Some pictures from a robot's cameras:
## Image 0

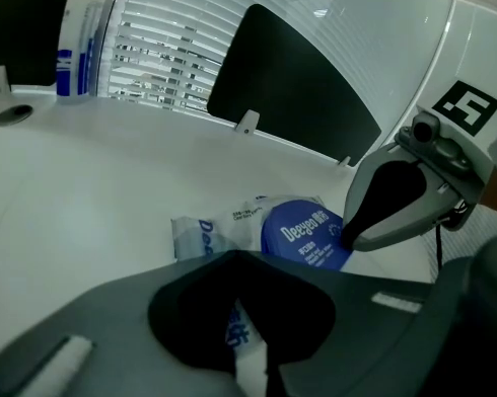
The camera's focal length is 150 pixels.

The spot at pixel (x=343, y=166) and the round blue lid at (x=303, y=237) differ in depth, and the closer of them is the round blue lid at (x=303, y=237).
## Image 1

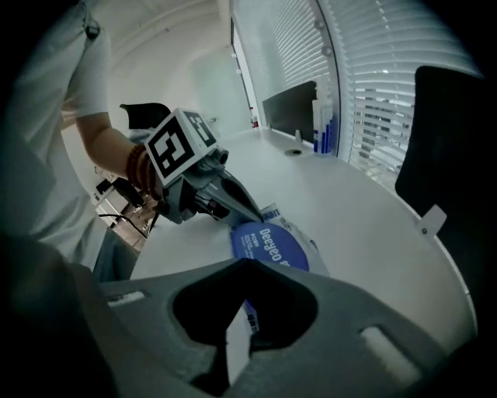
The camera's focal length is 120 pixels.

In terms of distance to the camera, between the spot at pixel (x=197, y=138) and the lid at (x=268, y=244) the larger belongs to the lid at (x=268, y=244).
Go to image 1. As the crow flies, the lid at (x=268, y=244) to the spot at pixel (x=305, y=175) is 8.8 in.
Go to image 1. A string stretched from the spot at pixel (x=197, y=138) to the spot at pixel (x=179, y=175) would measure 1.8 in.
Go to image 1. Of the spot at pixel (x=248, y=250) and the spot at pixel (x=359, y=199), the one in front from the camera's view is the spot at pixel (x=248, y=250).
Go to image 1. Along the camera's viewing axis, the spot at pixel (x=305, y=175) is 11.1 in out.
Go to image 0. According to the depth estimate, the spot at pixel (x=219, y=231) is 4.9 in from the camera.
